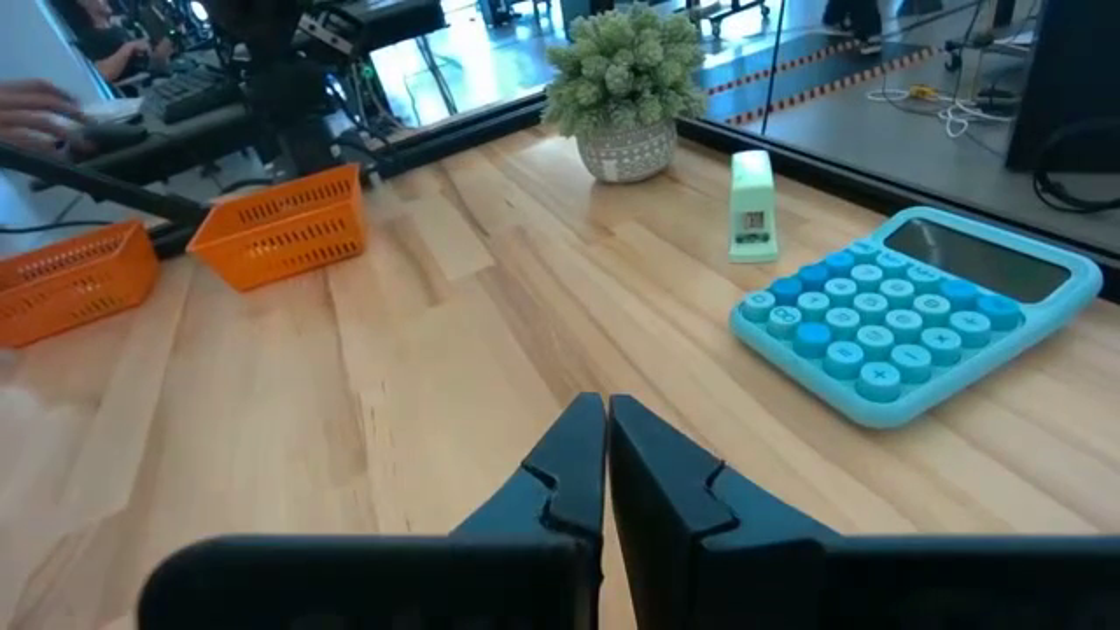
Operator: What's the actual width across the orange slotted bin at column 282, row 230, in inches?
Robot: 5.7
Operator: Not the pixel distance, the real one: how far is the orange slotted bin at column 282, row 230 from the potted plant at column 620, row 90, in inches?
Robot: 12.5
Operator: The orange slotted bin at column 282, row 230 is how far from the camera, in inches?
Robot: 19.8
